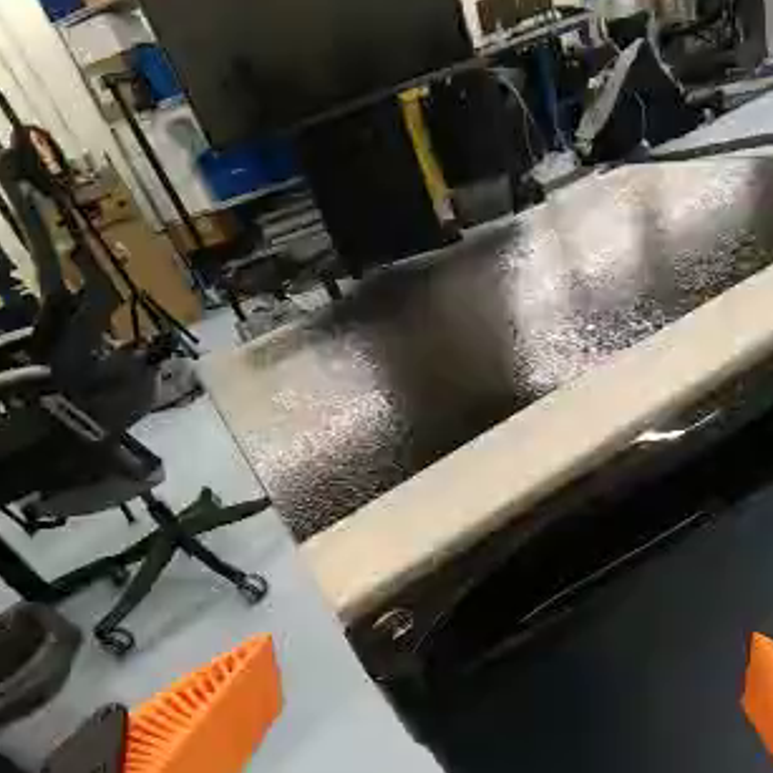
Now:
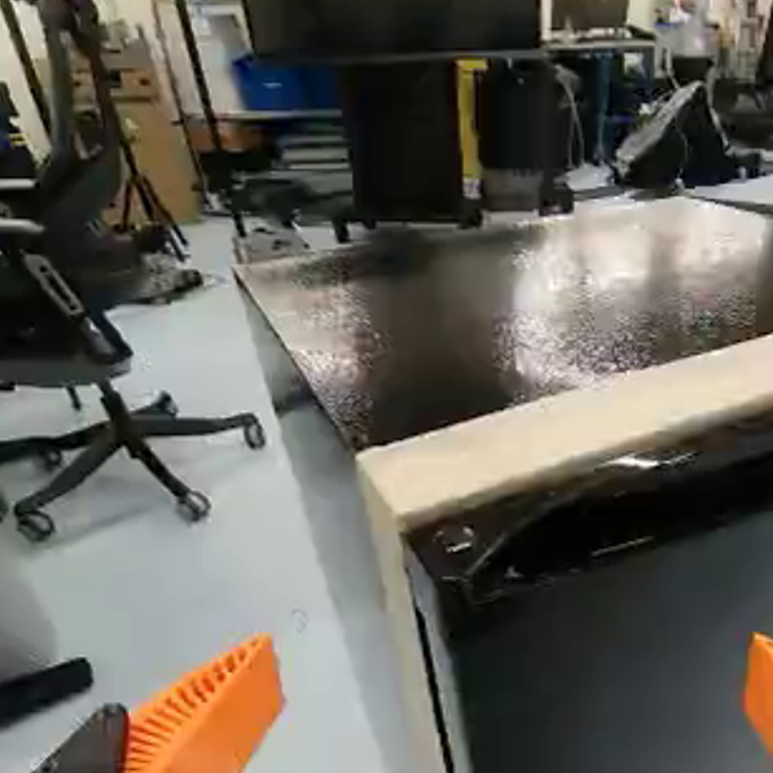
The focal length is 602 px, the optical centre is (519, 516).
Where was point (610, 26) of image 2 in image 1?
[539, 13]
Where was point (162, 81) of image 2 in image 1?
[138, 198]
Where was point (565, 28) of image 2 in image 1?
[496, 30]
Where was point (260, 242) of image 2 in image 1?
[260, 321]
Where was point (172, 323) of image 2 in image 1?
[198, 419]
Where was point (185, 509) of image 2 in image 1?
[245, 593]
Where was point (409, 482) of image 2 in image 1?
[351, 565]
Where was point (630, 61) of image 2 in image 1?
[567, 40]
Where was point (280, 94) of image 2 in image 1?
[245, 177]
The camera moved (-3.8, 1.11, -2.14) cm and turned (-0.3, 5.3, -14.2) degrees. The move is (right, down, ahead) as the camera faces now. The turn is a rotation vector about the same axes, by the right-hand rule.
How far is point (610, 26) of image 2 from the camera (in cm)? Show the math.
Same point in image 1: (539, 13)
Lens distortion: small
Without the rotation = (539, 13) rotated by (0.3, -5.3, 14.2) degrees = (607, 25)
Parallax in x = 607 - 610 = -3 px, too small to triangulate
Depth by eye: about 563.5 cm
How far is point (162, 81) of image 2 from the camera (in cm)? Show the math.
Same point in image 1: (138, 198)
Lens distortion: too large to triangulate
Depth by eye: about 385.7 cm
